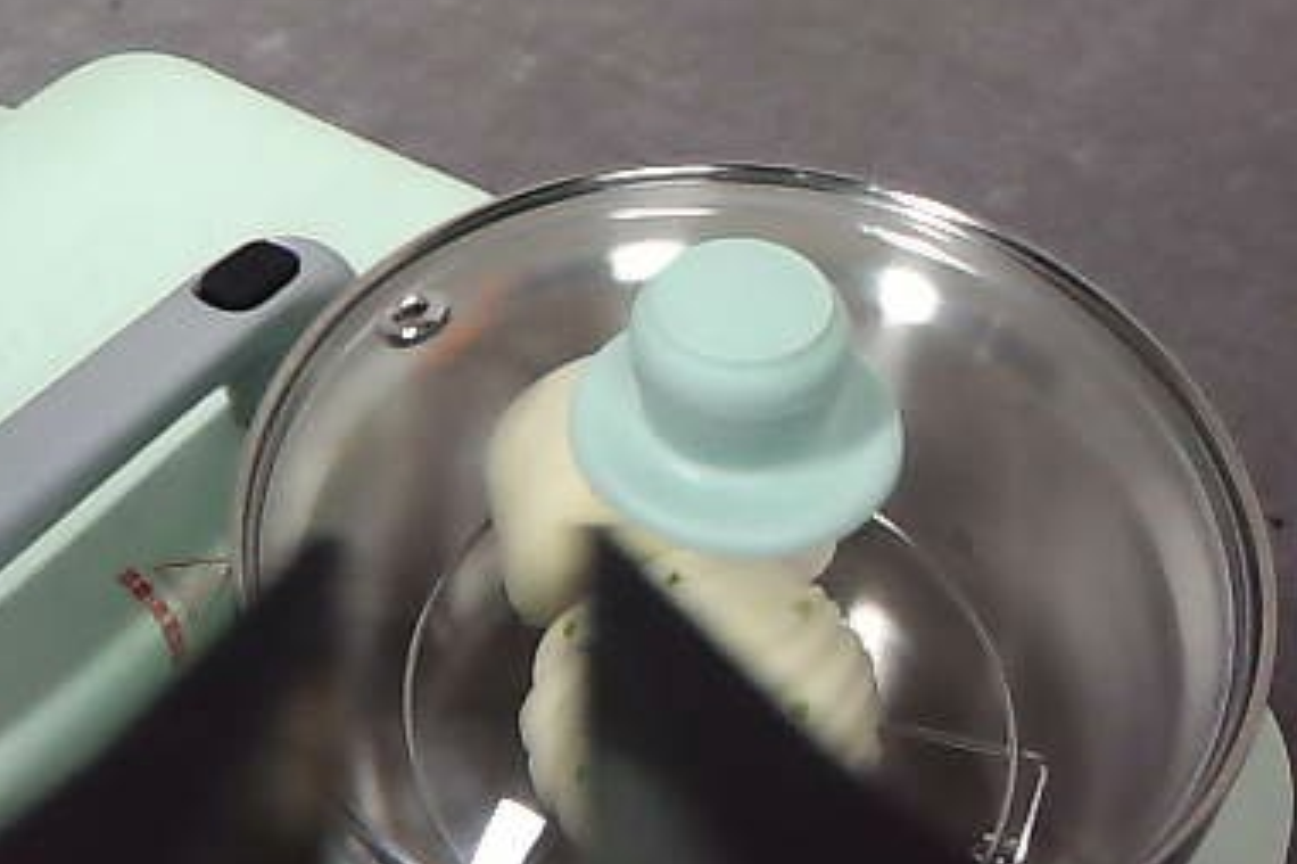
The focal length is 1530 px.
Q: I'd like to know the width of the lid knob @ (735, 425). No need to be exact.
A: 4 cm
